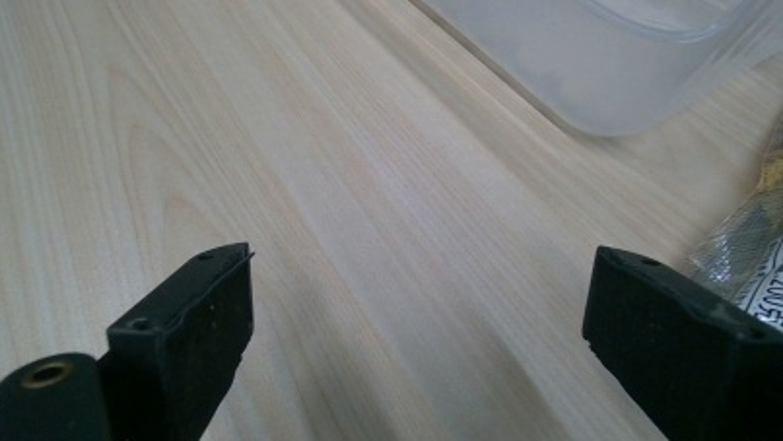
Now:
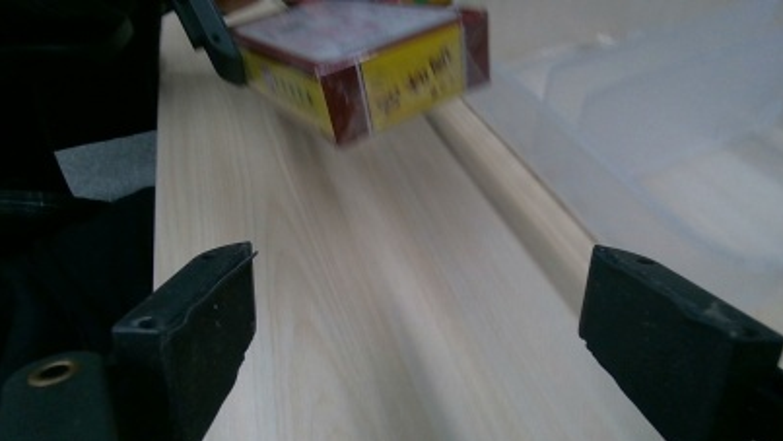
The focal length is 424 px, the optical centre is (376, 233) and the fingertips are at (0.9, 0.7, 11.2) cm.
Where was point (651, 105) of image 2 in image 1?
out of view
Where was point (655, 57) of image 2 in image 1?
out of view
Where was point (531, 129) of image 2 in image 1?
out of view
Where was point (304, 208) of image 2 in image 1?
[158, 71]
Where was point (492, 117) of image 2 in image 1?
out of view
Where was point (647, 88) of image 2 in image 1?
out of view
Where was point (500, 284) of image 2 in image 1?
[409, 131]
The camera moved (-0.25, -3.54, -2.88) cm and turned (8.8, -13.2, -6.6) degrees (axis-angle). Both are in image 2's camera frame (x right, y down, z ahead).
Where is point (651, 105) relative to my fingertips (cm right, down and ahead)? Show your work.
In image 1: out of view, so can't triangulate
Estimated depth ≈ 18.6 cm
Right of the camera = (x − centre x) × depth ÷ focal length = (651 − 376) × 18.6 ÷ 424 = 12.1 cm
Down from the camera = (y − centre y) × depth ÷ focal length = (105 − 233) × 18.6 ÷ 424 = -5.6 cm
Offset = (right, down, depth) − fingertips = (12.1, -5.6, 18.6) − (0.9, 0.7, 11.2) = (11.2, -6.3, 7.4) cm
Between the fingers? no
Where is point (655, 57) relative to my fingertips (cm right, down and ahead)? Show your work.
In image 1: out of view, so can't triangulate
Estimated depth ≈ 19.7 cm
Right of the camera ≈ 13.1 cm
Down from the camera ≈ -8.3 cm
Offset = (right, down, depth) − fingertips = (13.1, -8.3, 19.7) − (0.9, 0.7, 11.2) = (12.2, -9.0, 8.5) cm
Between the fingers? no
